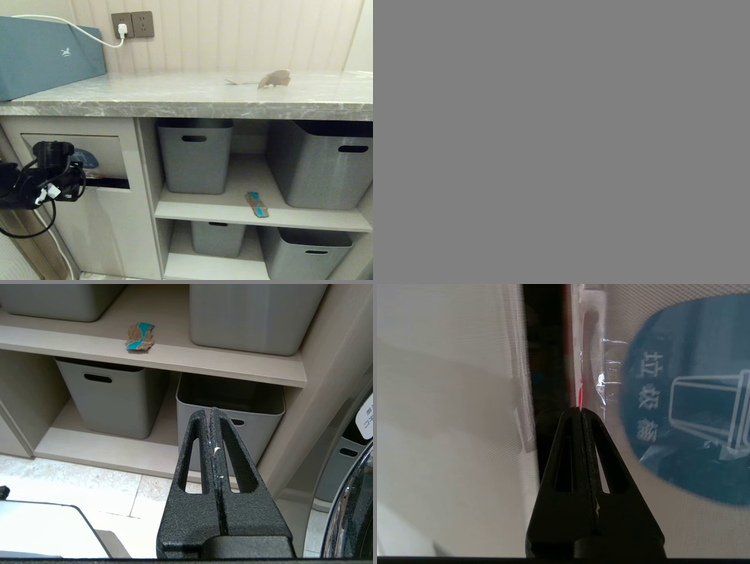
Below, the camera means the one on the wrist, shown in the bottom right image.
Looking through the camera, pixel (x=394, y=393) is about 24.6 cm away.
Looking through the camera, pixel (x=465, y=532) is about 28.0 cm away.
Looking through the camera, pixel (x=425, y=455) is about 26.1 cm away.
